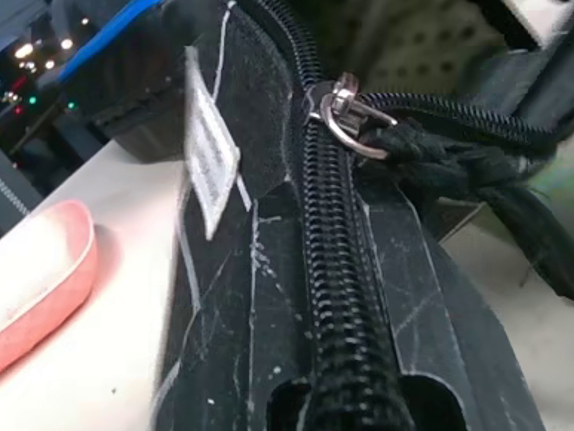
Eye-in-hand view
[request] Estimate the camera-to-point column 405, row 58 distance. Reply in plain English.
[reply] It's roughly 15.8 cm from the lens.
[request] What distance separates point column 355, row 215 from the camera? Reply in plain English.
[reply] It's about 7.1 cm away.
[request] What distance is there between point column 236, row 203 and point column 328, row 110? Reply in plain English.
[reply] 2.5 cm or so.
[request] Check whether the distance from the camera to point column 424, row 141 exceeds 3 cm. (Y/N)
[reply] Y
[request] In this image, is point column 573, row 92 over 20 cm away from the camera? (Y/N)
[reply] N
